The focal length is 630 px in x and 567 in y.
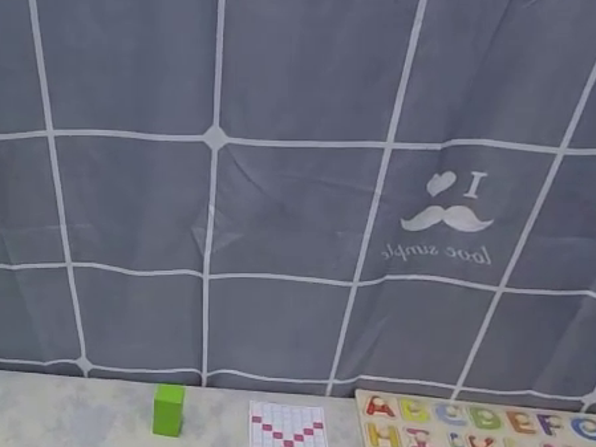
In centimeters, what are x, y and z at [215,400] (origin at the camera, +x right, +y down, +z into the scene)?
(-9.5, 23.4, 72.4)

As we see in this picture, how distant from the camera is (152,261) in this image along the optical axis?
25.77 inches

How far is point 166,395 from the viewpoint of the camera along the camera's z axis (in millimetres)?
640

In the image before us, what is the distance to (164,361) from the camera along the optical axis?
73.2 centimetres

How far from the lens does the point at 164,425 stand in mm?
649

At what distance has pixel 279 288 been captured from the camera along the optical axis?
0.68 metres

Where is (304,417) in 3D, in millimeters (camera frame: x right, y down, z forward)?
(10, 253, 725)

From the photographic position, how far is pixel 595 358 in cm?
77.8

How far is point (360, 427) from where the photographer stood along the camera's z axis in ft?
2.38

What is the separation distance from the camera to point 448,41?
577 mm

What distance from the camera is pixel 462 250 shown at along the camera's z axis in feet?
2.28

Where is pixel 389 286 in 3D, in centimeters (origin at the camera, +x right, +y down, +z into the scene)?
(9.6, 7.8, 70.9)
